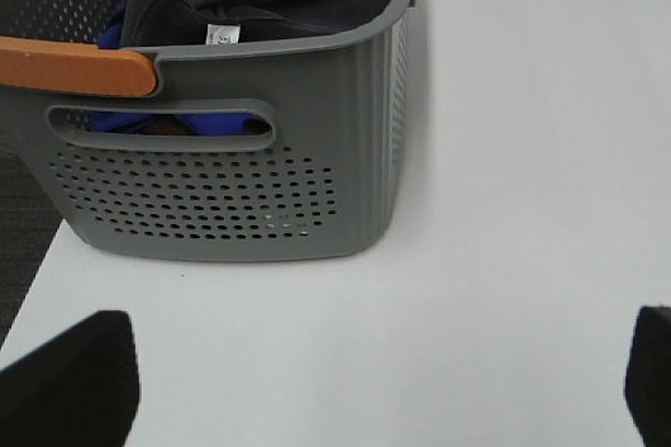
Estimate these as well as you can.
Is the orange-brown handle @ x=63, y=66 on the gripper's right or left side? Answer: left
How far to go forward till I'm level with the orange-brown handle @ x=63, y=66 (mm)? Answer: approx. 198 mm
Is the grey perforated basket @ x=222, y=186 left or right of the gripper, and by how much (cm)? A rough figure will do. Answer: left: 9 cm
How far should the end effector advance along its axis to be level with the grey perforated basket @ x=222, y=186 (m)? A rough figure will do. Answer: approx. 0.25 m
